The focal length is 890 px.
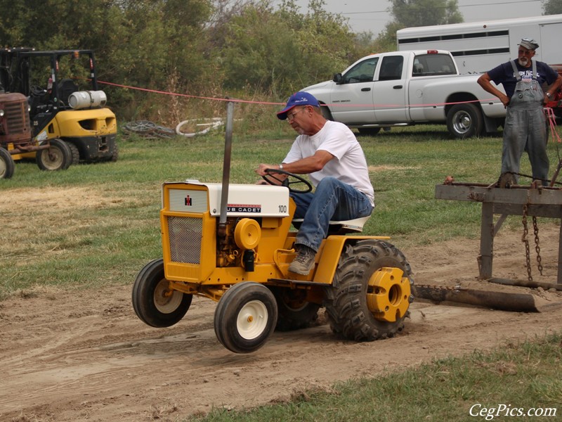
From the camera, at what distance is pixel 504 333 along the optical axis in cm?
616

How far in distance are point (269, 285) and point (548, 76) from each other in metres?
5.36

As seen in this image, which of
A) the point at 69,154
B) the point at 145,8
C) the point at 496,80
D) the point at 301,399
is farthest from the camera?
the point at 145,8

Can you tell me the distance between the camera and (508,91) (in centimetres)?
1023

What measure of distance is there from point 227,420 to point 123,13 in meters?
23.7

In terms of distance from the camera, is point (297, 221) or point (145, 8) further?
point (145, 8)

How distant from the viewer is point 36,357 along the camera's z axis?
617 cm

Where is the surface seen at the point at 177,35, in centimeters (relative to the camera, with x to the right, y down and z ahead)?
(-342, -578, 2927)

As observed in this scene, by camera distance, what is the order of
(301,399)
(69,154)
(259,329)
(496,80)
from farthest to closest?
1. (69,154)
2. (496,80)
3. (259,329)
4. (301,399)

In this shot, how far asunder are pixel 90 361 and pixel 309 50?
27.4 m

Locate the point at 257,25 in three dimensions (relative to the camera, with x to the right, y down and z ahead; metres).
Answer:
(-0.88, -6.89, 33.03)

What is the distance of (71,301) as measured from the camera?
7.80 metres

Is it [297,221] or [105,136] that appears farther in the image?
[105,136]

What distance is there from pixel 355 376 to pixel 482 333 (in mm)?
1404

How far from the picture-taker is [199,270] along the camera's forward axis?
5738 millimetres

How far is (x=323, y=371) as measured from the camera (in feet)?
17.8

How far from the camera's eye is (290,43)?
102 ft

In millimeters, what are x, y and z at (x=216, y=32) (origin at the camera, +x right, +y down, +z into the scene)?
(-2882, -8017, 39781)

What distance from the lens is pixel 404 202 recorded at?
484 inches

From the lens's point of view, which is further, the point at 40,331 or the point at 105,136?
the point at 105,136

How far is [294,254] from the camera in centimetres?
618

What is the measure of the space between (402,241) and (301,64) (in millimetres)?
21852

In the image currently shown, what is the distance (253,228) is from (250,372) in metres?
0.96
